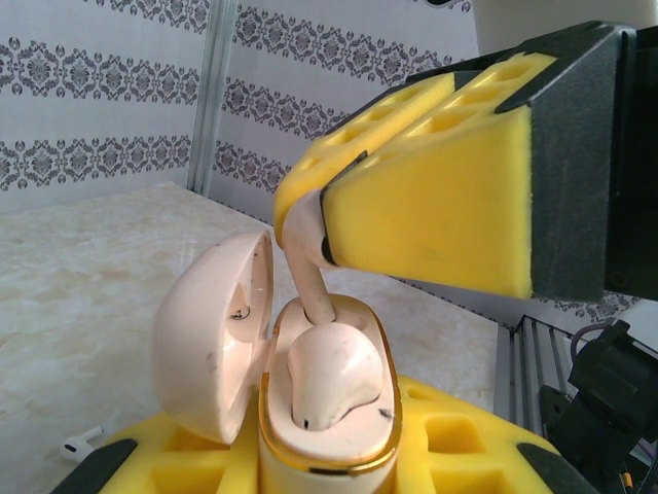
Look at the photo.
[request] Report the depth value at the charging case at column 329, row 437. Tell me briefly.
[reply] 5.7 cm.
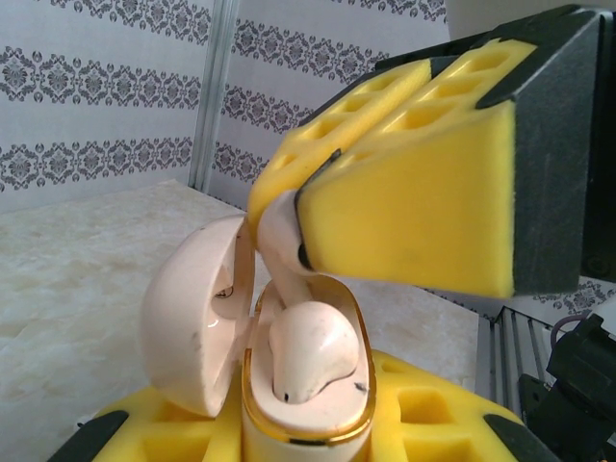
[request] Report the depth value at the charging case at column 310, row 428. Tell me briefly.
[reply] 6.1 cm.
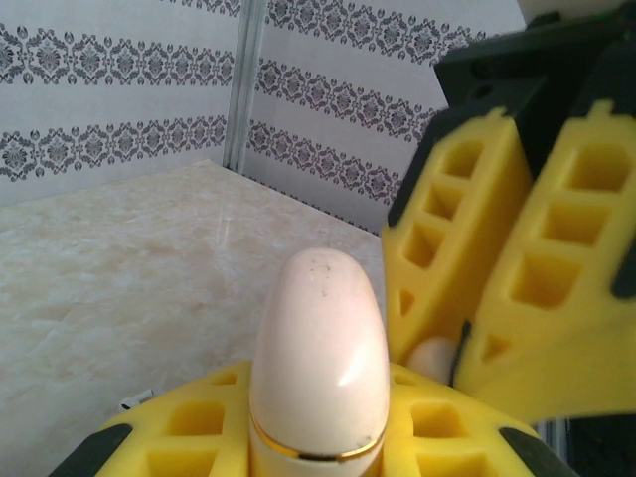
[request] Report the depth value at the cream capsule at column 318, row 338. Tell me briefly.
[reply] 5.9 cm.
